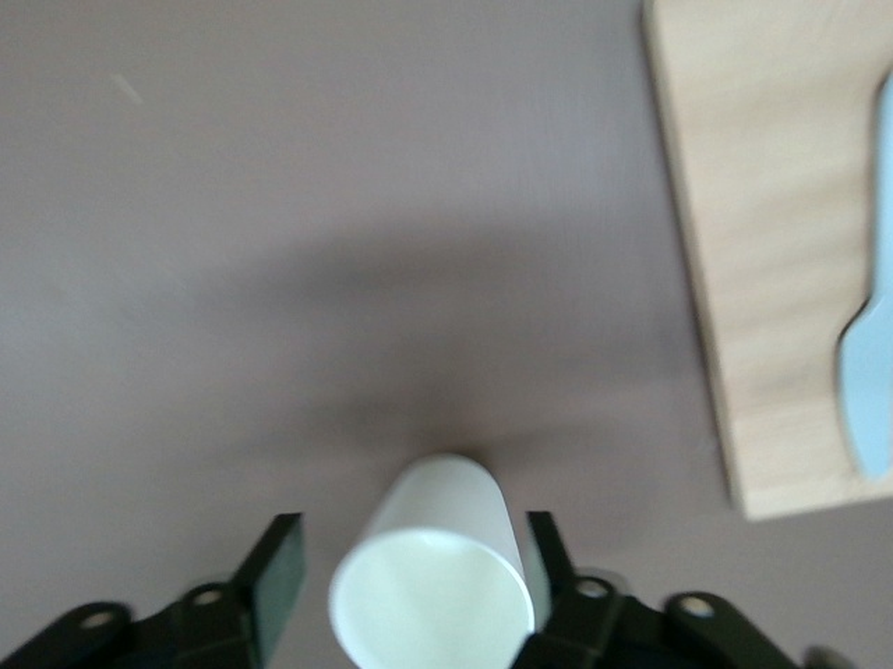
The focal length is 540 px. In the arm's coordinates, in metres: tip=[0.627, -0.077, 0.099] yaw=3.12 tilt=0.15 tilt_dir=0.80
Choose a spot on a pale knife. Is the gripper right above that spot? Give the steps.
Pale knife: pixel (872, 389)
Where the gripper would land: (445, 416)
Gap right in the image ≈ 0.186 m
Gap up in the image ≈ 0.019 m
Image right, in the arm's axes = (cos(yaw), sin(yaw)) = (cos(3.12), sin(3.12)) = (-1.000, 0.022)
Image up, in the arm's axes = (-sin(yaw), cos(yaw)) = (-0.022, -1.000)
Move = gap right * image right + gap up * image up = 0.186 * (-1.000, 0.022) + 0.019 * (-0.022, -1.000) = (-0.186, -0.015) m
New position = tip + move = (0.627, -0.077) + (-0.186, -0.015) = (0.441, -0.092) m
Distance to move = sqrt((-0.186)^2 + (-0.015)^2) = 0.187 m
Lined up (within 0.02 m)? 0.187 >= 0.02, so no
